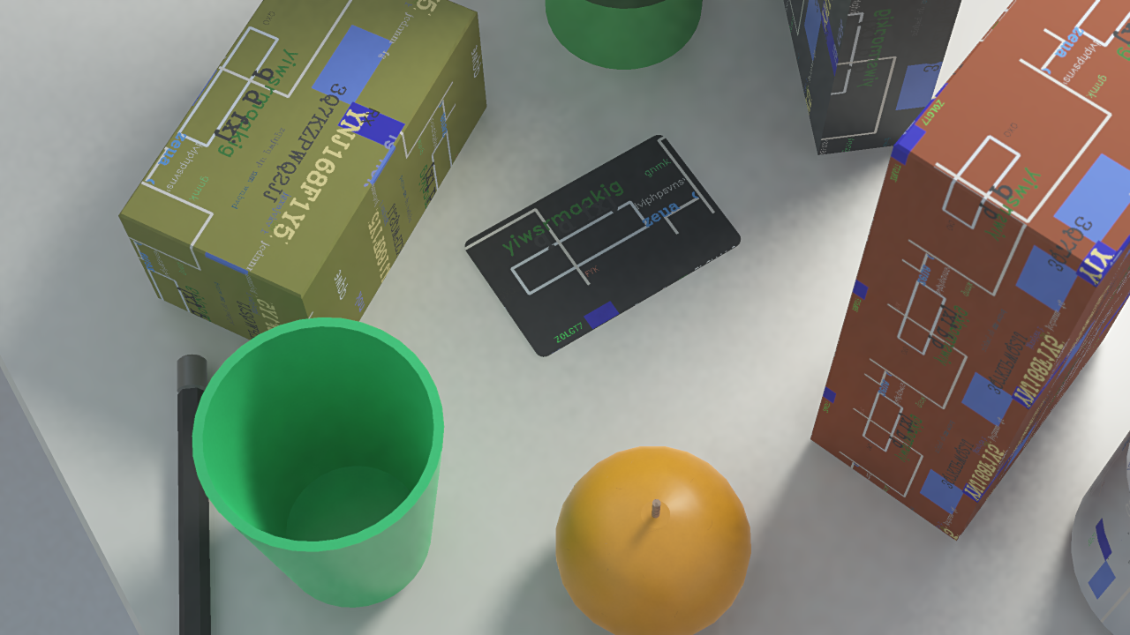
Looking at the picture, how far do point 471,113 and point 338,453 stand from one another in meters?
0.139

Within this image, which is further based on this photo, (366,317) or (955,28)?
(955,28)

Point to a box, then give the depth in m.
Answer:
(988, 261), 0.471 m

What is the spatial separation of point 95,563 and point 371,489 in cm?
79.0

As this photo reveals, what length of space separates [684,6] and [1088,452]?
21.3 centimetres

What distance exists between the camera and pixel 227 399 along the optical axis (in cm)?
55.6

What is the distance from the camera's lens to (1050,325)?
475 mm

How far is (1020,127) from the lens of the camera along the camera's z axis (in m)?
0.460

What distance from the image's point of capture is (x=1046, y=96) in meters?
0.463

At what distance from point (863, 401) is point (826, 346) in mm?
70

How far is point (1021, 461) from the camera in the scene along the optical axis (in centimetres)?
63.3

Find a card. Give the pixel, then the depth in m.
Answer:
(601, 244), 0.670 m

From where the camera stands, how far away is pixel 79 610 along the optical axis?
1.343 m

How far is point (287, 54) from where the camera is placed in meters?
0.632

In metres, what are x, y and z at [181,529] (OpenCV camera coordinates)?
(-0.127, 0.070, 0.619)

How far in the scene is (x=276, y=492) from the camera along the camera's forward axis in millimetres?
610

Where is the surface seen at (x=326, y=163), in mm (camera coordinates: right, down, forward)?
(-78, -51, 614)

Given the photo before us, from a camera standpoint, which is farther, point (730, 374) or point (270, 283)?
point (730, 374)

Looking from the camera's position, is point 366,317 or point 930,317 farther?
point 366,317
